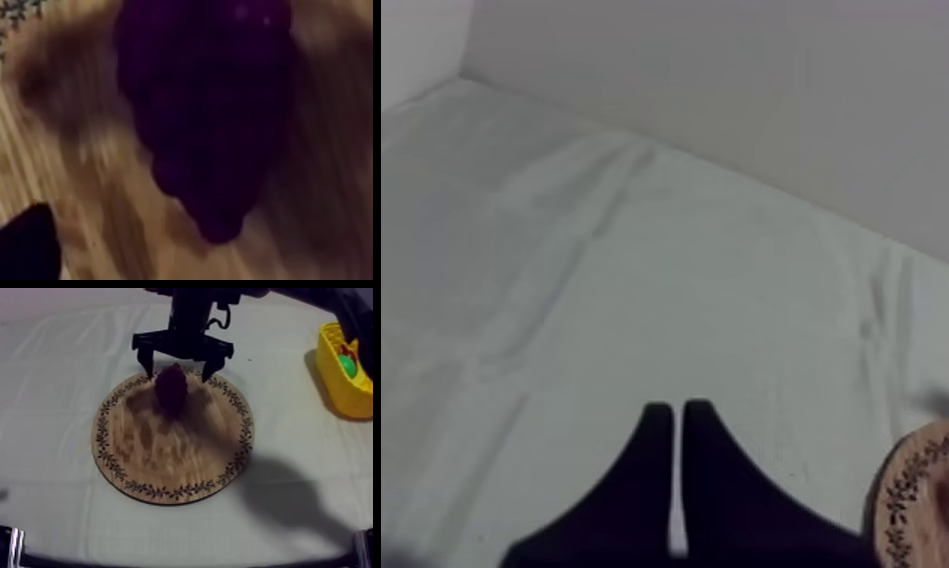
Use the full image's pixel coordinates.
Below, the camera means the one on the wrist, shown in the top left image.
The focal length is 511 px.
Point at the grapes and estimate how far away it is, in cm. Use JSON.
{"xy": [208, 58], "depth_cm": 16.0}
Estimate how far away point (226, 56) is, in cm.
16.0
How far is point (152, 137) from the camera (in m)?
0.180
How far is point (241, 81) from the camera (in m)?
0.163
